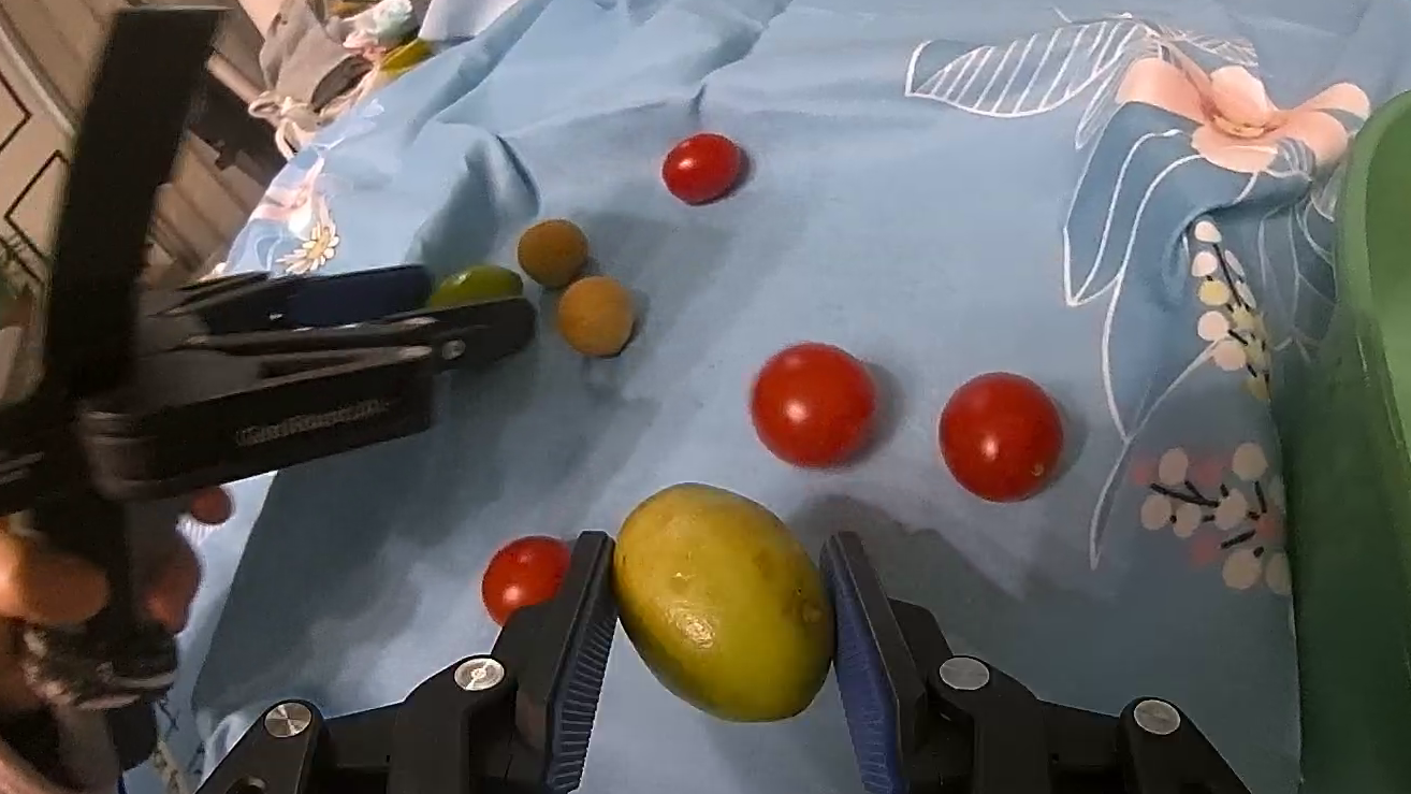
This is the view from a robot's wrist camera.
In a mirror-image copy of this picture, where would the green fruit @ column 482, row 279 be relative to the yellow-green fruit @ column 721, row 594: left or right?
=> right
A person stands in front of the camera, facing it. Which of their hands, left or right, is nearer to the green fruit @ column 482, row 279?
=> right
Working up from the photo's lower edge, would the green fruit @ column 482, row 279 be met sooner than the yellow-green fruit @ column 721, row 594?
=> no
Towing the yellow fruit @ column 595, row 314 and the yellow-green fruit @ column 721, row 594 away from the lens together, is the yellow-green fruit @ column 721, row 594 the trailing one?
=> yes
